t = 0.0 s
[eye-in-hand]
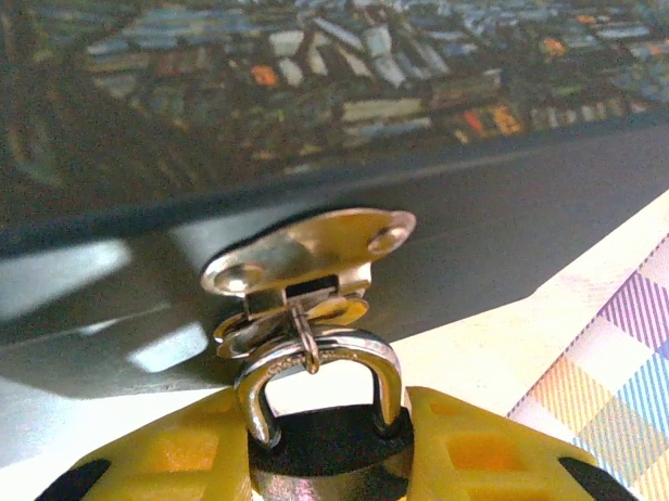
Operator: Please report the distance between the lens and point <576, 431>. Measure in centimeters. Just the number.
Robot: 66.8
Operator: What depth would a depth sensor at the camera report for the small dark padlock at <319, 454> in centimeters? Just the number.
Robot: 7.4
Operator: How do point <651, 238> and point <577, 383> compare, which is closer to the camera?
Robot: point <651, 238>
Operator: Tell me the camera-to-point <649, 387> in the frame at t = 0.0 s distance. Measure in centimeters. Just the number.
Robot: 62.6
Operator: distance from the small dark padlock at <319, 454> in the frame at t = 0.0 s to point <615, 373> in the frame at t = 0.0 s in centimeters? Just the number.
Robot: 74.6
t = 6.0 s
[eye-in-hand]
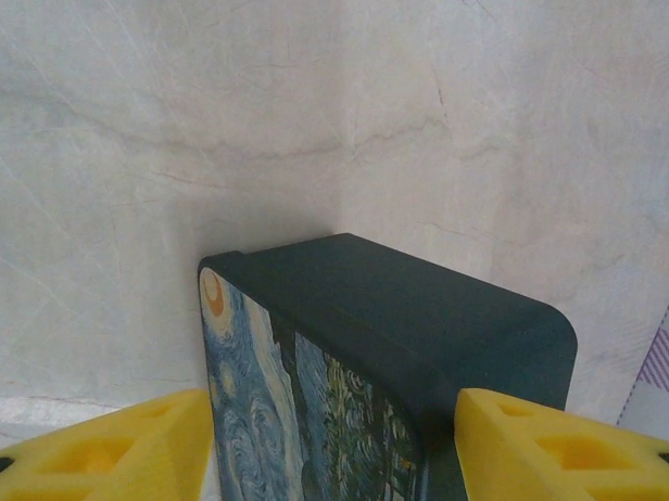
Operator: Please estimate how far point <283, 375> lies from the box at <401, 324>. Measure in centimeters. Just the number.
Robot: 4.3
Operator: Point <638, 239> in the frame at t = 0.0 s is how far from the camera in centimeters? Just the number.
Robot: 55.7
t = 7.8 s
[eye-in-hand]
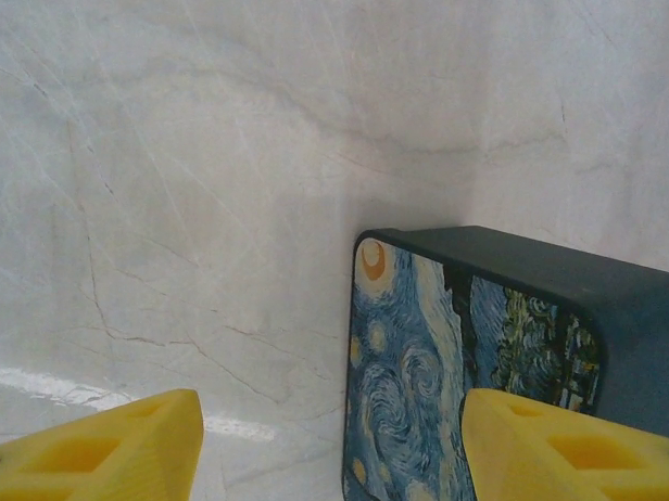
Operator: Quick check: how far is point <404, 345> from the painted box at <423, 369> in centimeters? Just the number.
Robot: 1.4
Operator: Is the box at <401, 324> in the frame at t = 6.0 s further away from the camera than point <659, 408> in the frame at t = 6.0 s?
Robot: no
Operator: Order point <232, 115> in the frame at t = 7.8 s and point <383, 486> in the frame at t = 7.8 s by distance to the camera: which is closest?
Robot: point <232, 115> in the frame at t = 7.8 s
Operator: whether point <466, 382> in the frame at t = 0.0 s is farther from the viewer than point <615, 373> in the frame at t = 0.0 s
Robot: no
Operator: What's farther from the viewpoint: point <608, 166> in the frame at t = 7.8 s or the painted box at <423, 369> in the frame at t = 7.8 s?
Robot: point <608, 166> in the frame at t = 7.8 s
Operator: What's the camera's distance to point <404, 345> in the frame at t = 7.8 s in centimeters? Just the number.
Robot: 19.0
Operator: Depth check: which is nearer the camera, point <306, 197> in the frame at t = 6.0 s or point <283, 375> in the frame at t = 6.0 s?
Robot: point <283, 375> in the frame at t = 6.0 s
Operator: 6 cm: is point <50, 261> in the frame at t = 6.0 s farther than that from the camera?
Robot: yes
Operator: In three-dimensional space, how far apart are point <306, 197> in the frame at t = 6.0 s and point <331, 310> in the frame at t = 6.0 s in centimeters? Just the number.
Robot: 8.5
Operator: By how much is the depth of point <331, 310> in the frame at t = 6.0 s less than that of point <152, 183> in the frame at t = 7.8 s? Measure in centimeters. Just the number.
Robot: 3.2
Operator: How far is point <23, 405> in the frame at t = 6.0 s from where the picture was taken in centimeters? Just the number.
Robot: 15.8
